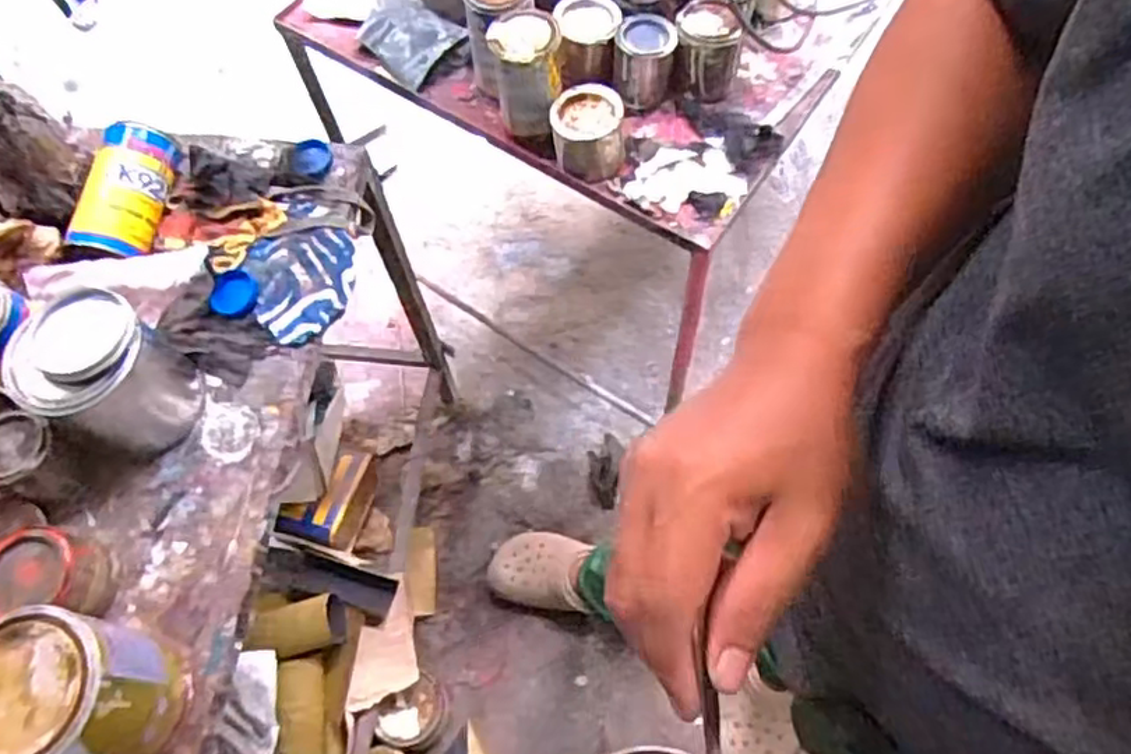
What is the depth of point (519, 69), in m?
0.812
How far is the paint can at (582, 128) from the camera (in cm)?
85.7
